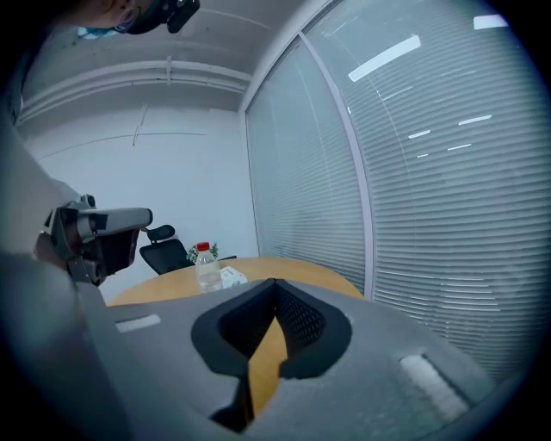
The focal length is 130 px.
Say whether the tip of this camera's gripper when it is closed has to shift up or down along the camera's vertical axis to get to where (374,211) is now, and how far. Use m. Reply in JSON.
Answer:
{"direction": "up", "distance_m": 0.080}

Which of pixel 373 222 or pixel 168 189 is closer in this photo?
pixel 373 222

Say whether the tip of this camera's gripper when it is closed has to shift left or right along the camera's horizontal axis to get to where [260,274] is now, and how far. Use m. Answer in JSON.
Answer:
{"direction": "left", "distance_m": 0.077}

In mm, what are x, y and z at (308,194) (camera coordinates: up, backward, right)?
(136, -701, 175)

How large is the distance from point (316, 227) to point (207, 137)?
1574mm

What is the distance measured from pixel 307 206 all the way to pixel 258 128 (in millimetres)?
927

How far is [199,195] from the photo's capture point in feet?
4.06

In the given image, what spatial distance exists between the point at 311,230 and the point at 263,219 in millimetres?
576

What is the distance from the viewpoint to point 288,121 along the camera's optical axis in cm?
74.6

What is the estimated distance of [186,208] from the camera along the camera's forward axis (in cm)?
117.1

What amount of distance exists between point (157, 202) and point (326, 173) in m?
1.50

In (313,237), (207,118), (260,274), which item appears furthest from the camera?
(207,118)

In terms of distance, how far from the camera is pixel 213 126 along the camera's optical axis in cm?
132.8

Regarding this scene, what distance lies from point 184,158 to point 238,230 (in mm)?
1010

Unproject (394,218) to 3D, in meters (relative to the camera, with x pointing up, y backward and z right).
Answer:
(0.002, -0.359, 0.407)

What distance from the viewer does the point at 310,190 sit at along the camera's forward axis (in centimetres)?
68.6

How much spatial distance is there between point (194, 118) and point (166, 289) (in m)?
1.82

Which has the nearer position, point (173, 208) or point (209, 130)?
point (173, 208)

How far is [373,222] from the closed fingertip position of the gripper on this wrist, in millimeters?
491

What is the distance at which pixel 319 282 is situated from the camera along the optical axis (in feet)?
1.58

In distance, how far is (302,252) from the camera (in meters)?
0.80

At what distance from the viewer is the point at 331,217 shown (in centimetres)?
59.3

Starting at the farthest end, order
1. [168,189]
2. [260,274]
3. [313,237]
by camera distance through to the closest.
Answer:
[168,189] → [313,237] → [260,274]

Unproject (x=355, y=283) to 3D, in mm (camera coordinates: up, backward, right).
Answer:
(-299, -510, 360)

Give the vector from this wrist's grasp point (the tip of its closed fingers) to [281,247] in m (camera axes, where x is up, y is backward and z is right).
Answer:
(-0.168, -0.874, 0.045)

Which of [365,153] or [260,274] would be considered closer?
[365,153]

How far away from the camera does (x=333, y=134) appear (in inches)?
20.22
